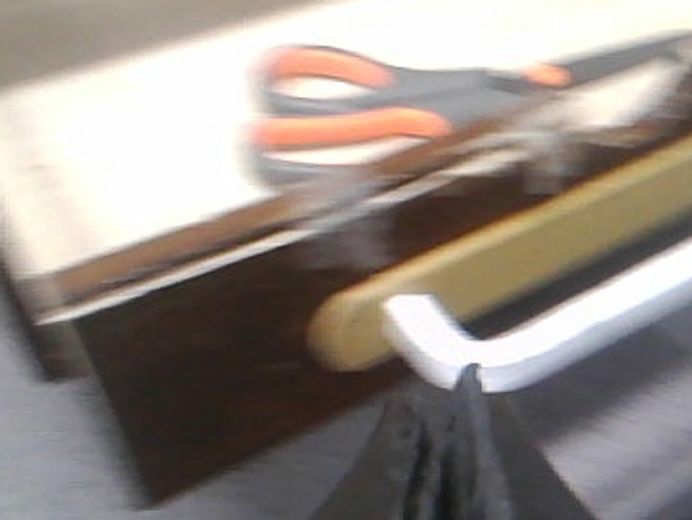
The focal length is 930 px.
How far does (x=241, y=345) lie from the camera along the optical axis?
222 mm

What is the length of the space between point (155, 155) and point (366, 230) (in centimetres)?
13.7

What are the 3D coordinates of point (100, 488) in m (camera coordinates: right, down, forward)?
(-0.095, 0.089, 0.383)

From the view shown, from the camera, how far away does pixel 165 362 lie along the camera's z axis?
0.215 metres

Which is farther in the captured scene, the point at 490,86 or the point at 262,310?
the point at 490,86

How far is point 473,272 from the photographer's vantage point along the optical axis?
9.47 inches

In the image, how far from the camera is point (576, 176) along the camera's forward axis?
242mm

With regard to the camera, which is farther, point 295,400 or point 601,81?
point 601,81

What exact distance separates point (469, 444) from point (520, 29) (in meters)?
0.303

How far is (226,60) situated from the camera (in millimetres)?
371

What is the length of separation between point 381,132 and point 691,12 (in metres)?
0.153

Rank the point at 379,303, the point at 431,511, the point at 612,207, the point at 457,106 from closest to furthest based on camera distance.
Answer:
the point at 431,511
the point at 379,303
the point at 612,207
the point at 457,106

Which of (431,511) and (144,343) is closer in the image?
(431,511)

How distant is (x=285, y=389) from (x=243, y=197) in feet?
0.305

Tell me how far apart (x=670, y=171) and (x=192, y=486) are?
15.5cm

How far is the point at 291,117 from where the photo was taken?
33.5 centimetres

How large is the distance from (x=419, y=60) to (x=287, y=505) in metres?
0.180

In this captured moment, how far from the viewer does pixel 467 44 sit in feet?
1.217

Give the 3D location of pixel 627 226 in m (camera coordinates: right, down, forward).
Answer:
(0.081, -0.010, 0.261)

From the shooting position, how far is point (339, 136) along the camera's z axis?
1.070ft

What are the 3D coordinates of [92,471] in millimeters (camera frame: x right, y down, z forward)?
(-99, 84, 389)

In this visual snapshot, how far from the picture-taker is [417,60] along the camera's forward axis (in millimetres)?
365

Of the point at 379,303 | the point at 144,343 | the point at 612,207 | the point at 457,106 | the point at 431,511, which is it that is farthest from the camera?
the point at 457,106
